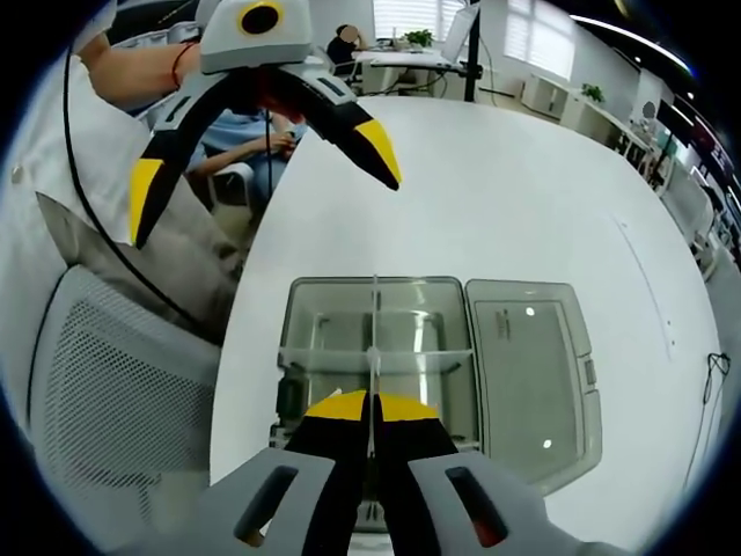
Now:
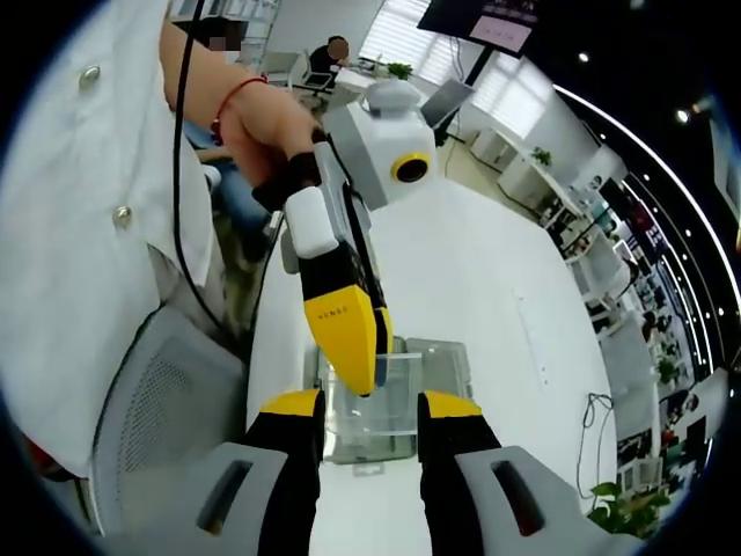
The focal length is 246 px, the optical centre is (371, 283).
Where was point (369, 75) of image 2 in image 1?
[391, 50]
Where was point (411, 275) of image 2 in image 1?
[470, 197]
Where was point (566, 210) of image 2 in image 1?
[634, 145]
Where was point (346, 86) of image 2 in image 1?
[370, 62]
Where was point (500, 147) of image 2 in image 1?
[550, 93]
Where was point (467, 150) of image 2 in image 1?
[518, 103]
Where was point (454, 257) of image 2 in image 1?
[528, 175]
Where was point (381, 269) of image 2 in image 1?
[421, 194]
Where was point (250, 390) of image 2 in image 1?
[216, 385]
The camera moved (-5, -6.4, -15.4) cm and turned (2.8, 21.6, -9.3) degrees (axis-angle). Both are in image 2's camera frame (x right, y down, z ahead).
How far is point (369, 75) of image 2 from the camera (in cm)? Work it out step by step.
Same point in image 1: (391, 50)
Lens distortion: too large to triangulate
Depth by eye ≈ 209.0 cm
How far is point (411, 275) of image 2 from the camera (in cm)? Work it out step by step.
Same point in image 1: (470, 197)
Lens distortion: too large to triangulate
Depth by eye ≈ 46.2 cm
